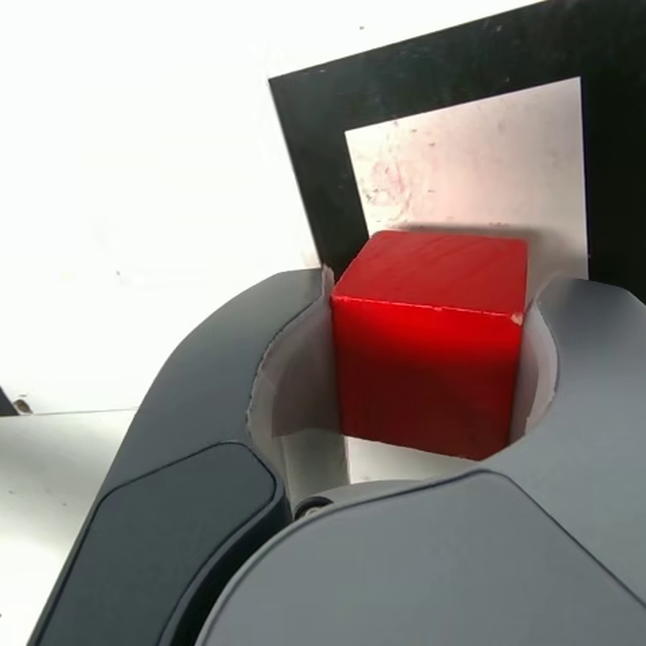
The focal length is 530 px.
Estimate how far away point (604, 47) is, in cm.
12.5
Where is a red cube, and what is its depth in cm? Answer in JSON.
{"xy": [425, 303], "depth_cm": 10.5}
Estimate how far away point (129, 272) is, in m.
0.191
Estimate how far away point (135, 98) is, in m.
0.158
